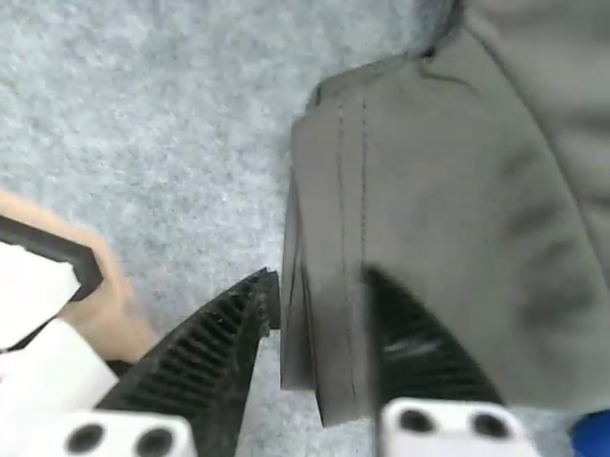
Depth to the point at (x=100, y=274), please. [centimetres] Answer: Roughly 14.6 cm from the viewpoint.
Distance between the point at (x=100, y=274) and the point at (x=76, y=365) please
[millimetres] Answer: Roughly 29 mm.
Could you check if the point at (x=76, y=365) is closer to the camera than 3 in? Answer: no
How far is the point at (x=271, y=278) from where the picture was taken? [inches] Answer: Close to 5.1 in.
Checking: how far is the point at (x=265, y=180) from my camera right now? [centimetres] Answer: Its depth is about 13.0 cm.
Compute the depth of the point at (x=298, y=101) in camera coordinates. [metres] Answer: Around 0.119 m.
